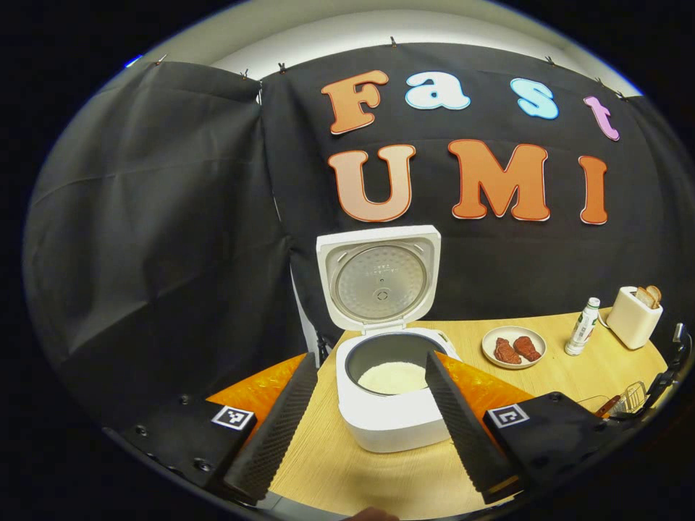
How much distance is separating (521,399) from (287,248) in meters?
1.07

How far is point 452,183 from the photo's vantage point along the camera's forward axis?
0.66 meters

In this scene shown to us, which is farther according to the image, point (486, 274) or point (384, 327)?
point (486, 274)

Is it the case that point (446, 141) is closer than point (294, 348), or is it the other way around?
point (446, 141)

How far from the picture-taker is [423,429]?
225 millimetres

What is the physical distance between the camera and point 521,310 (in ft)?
2.12

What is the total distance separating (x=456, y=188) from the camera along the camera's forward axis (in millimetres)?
659

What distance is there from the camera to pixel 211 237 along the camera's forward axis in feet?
2.19

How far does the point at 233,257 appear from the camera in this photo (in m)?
0.76

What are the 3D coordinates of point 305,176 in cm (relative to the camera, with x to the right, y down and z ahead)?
(-18.5, -40.7, 91.6)

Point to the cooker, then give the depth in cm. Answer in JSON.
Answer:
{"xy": [391, 400], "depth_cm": 27.7}

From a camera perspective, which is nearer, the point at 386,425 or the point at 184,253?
the point at 386,425

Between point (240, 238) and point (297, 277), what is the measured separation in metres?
0.38

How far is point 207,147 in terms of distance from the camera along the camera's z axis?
2.010 ft

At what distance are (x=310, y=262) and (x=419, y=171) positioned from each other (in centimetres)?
64.1

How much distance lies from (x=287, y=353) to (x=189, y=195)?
0.85 meters

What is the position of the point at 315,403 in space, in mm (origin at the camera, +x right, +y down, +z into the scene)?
(-87, 393, 460)

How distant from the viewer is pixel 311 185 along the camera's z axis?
3.030 feet
